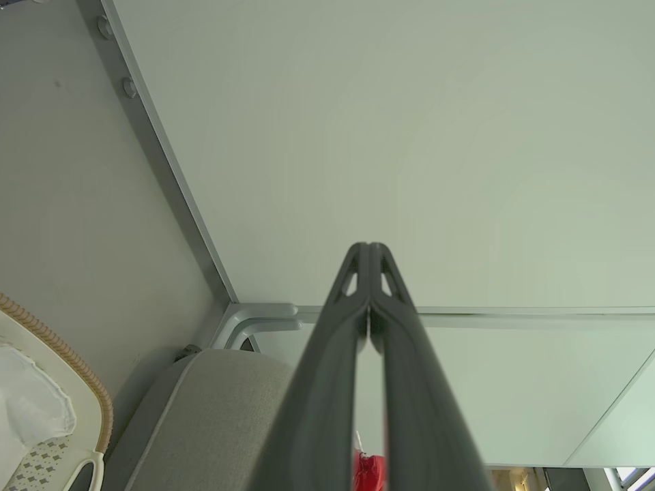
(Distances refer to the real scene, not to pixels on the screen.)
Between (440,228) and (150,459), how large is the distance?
2.304 feet

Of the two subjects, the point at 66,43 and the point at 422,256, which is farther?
the point at 422,256

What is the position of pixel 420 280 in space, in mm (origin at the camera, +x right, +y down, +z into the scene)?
(236, 89, 822)

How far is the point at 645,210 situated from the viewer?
0.609 metres

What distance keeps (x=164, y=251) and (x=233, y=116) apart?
1.222 feet

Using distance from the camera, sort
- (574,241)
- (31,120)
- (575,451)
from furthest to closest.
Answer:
1. (575,451)
2. (574,241)
3. (31,120)

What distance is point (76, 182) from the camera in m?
0.604

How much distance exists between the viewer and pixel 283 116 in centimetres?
63.1

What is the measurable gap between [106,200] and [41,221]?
13.5cm

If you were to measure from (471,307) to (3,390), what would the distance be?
89.3cm

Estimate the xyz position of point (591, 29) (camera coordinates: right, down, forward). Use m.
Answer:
(0.407, -0.336, 0.471)

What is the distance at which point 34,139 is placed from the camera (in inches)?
21.16

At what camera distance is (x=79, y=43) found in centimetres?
60.4

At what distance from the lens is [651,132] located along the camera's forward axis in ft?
1.728

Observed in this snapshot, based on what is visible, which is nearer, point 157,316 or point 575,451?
point 157,316

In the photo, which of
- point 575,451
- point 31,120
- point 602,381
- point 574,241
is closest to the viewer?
point 31,120

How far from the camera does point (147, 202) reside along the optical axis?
0.771 metres

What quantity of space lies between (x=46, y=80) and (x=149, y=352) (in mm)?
535

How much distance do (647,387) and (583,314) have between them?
1.374 feet

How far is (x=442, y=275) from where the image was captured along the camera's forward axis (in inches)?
31.55

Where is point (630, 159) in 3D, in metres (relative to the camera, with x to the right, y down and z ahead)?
(0.564, -0.164, 0.561)

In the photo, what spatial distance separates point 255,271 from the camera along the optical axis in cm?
86.6

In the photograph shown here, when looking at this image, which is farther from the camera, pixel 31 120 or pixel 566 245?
pixel 566 245
